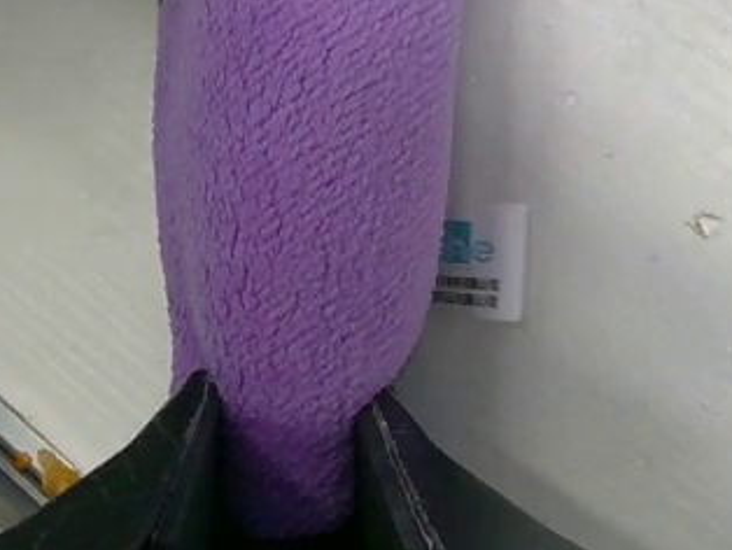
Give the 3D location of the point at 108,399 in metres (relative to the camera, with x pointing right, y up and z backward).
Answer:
(-0.055, -0.026, -0.190)

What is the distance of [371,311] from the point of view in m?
0.128

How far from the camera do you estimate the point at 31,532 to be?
8.1cm

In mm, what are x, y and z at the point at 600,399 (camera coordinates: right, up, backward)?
(39, -21, -158)

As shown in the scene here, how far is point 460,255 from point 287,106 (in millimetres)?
52

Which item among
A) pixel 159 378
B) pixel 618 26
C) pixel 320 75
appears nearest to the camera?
pixel 320 75

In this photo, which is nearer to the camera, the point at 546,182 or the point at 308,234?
the point at 308,234

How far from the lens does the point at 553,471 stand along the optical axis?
16.2cm

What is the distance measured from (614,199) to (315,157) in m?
0.057

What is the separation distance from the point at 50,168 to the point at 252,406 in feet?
0.302

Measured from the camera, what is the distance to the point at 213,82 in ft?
0.416

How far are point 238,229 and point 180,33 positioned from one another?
0.033 meters

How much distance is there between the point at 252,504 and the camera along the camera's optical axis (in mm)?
128

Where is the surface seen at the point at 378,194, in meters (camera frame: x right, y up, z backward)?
(0.002, 0.011, -0.127)

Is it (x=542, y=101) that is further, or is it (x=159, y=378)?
(x=159, y=378)

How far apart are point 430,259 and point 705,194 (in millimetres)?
48

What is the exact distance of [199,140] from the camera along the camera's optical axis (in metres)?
0.128

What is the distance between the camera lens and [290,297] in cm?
12.5

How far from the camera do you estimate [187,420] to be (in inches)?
4.64

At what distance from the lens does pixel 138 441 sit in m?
0.110

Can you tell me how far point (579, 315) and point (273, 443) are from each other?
0.060 metres

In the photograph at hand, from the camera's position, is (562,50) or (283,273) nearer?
(283,273)

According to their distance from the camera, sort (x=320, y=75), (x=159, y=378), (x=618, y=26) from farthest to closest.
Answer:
1. (x=159, y=378)
2. (x=618, y=26)
3. (x=320, y=75)
